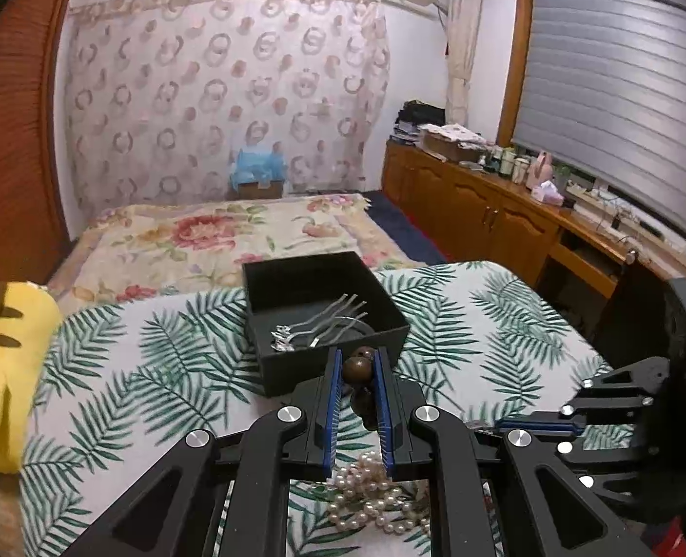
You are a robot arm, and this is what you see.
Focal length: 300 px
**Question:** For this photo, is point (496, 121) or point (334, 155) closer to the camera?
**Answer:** Of point (496, 121) and point (334, 155), the lower depth value goes to point (496, 121).

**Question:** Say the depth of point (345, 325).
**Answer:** The image puts point (345, 325) at a depth of 0.308 metres.

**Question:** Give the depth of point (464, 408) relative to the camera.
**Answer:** Point (464, 408) lies at roughly 0.242 metres from the camera.

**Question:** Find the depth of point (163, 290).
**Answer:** The distance from the camera to point (163, 290) is 0.748 metres.

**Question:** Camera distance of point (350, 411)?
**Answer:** Relative to the camera, point (350, 411) sits at a depth of 0.234 metres.

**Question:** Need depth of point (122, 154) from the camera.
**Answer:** From the viewpoint of this photo, point (122, 154) is 1.459 metres away.

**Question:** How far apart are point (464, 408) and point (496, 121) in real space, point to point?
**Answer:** The direct distance between point (464, 408) and point (496, 121) works out to 2.074 metres.

